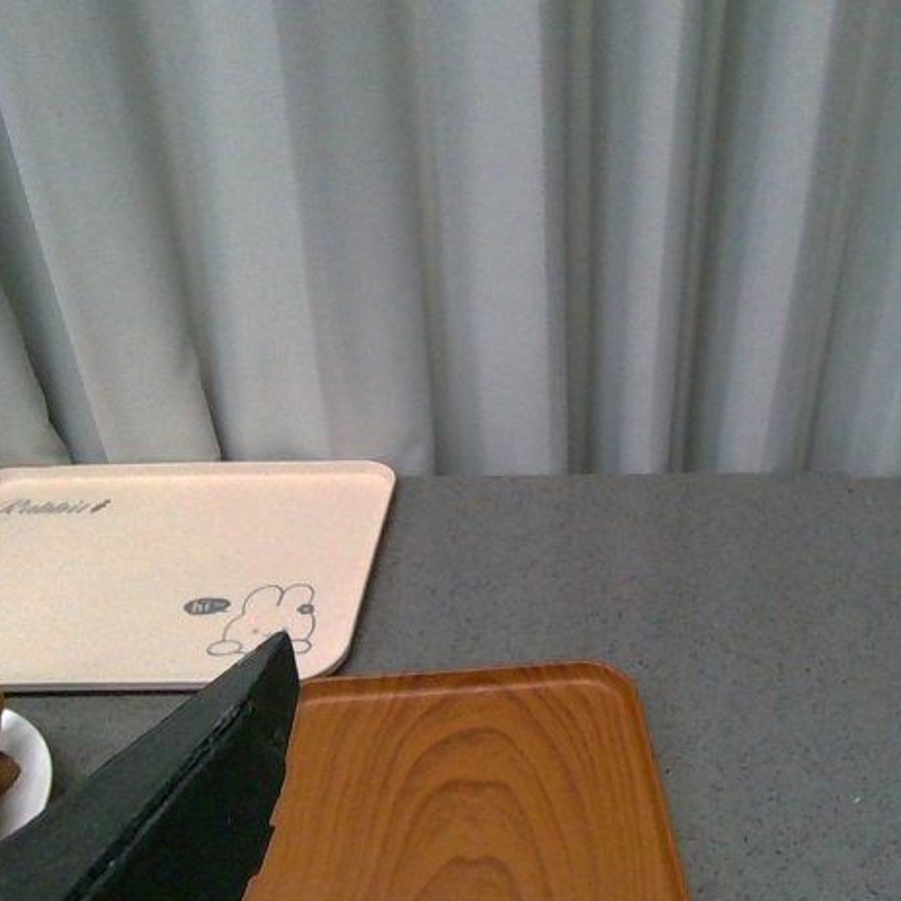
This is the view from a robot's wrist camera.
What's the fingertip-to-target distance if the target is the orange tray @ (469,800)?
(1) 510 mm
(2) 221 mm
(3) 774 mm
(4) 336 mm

4

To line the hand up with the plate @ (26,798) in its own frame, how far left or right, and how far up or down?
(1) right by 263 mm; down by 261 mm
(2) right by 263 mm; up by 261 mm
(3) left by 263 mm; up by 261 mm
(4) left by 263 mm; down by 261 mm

4

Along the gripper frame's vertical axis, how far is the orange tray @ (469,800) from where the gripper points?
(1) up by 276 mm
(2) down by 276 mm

2

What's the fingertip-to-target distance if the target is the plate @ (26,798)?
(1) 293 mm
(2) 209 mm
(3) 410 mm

3

